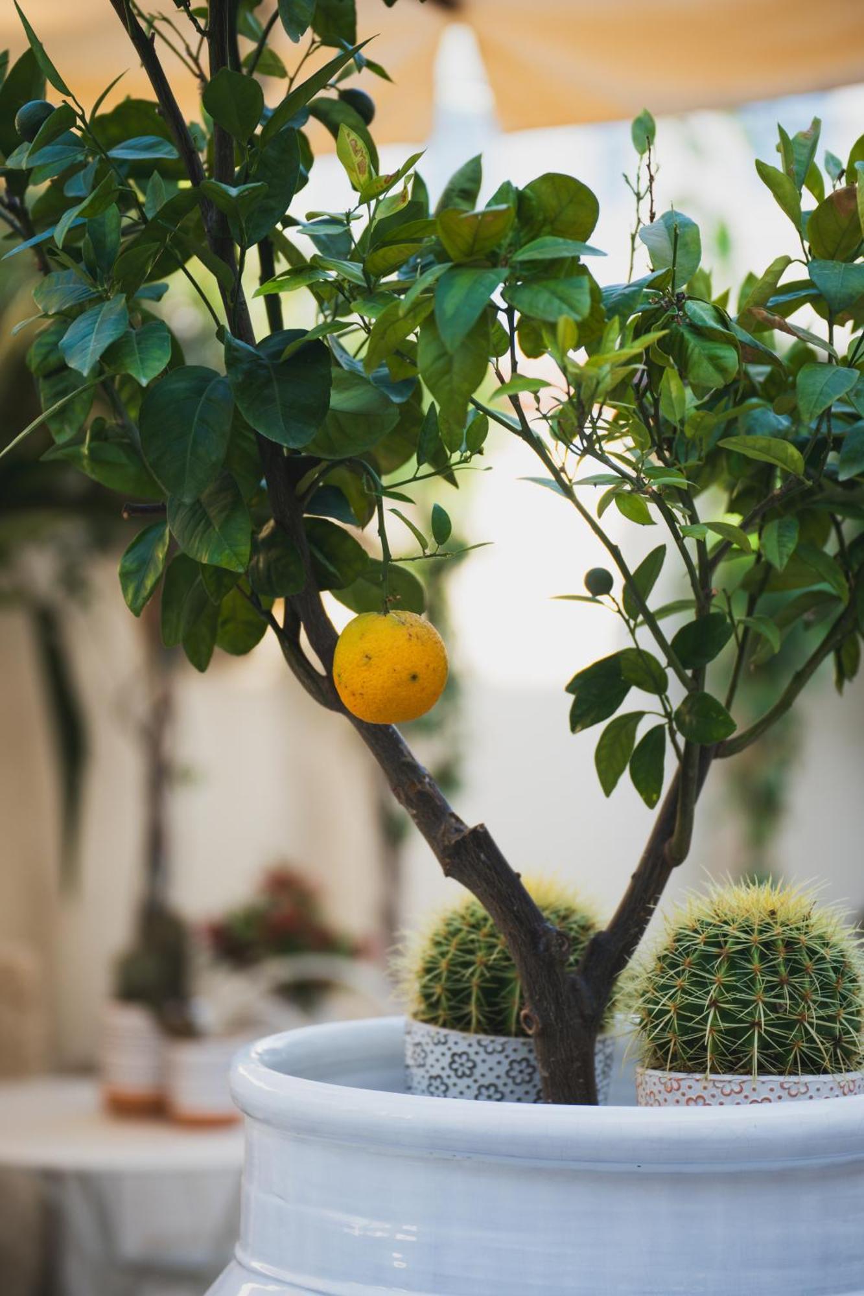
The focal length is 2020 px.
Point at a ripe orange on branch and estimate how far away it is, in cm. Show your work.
Location: (389, 666)
Edge pixels: (348, 707), (433, 626)
Apparent span = √((433 − 348)² + (707 − 626)²) = 117 px
Physical span ≈ 7.5 cm
Distance = focal length × physical span ÷ apparent span = 2020 × 7.5 ÷ 117 = 129.5 cm
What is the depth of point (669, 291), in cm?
126.3
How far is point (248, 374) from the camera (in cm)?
122.2
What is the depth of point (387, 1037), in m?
1.553
